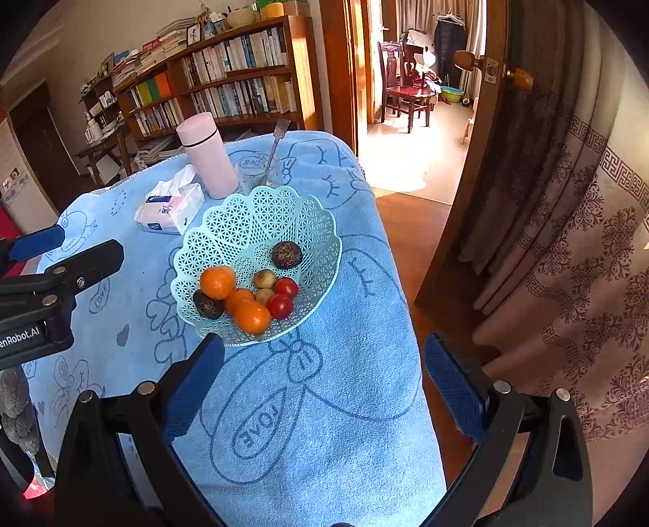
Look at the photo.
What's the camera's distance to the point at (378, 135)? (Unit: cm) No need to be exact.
About 211 cm.
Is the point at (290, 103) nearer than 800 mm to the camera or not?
no
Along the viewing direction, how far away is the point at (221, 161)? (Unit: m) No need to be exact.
Around 0.38 m.
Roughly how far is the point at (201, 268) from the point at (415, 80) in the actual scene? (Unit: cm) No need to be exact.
Around 309 cm, point to point.
